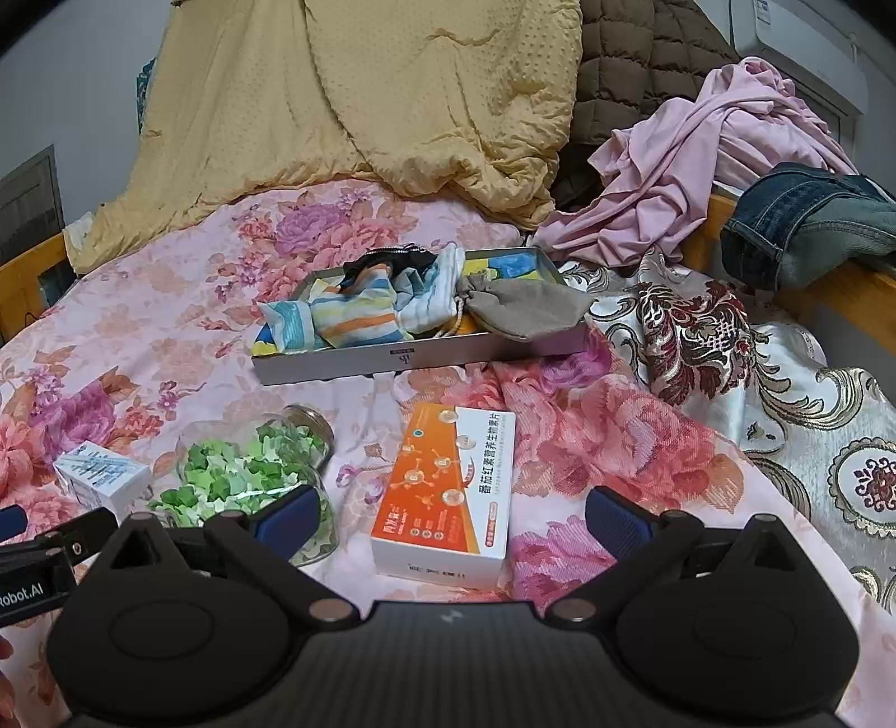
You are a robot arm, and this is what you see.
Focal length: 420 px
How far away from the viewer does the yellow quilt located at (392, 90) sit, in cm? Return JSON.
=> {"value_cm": 74.9}
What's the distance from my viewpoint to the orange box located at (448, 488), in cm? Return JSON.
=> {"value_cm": 24.8}
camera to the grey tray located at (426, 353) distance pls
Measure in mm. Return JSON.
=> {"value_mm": 400}
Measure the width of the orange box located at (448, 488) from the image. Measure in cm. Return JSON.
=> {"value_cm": 7.5}
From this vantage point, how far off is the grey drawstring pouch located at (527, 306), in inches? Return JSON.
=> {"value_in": 15.6}
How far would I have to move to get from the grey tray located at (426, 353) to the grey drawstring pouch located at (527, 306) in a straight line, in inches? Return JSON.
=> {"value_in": 4.3}
